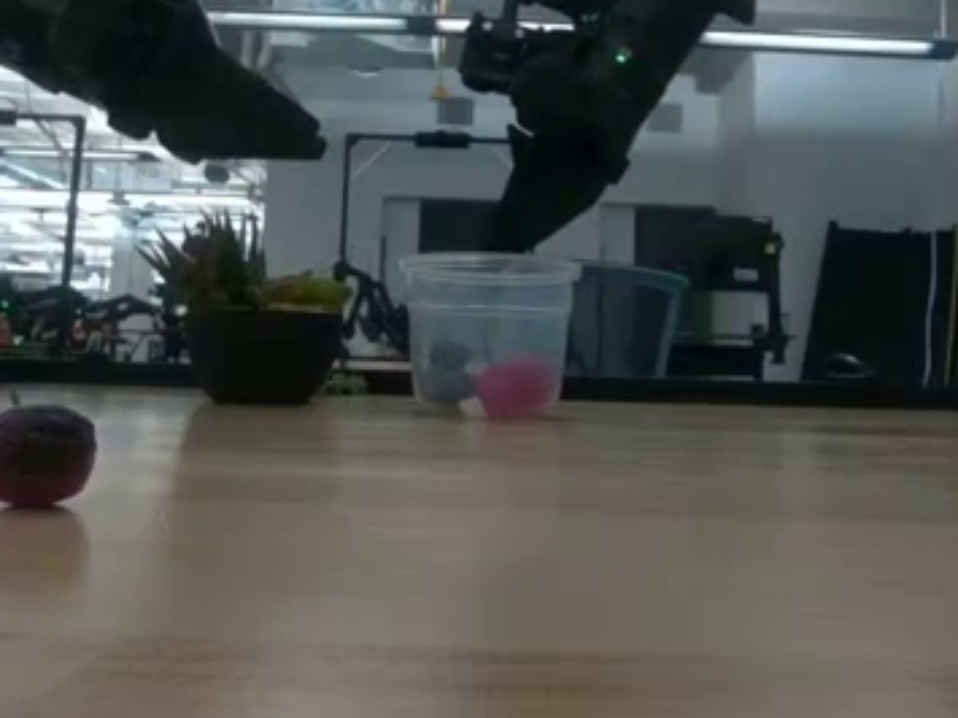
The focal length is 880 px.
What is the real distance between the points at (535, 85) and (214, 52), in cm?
14.9
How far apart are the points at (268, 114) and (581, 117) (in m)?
0.148
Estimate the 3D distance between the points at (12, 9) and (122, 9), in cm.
9.9
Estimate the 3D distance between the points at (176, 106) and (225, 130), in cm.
2.3
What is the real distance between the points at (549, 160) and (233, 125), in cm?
16.1
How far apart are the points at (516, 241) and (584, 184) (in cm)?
5.1
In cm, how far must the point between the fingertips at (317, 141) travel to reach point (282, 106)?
3.2
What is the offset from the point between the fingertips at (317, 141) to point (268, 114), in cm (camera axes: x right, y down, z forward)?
-1.6, -0.9, -2.9
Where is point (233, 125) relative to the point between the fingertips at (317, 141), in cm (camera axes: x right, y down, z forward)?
-3.1, -0.3, -3.5
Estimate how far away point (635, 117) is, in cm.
49.7
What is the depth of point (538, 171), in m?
0.490
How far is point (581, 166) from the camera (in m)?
0.468
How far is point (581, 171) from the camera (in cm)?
46.6
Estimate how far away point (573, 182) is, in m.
0.479
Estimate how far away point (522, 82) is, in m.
0.424
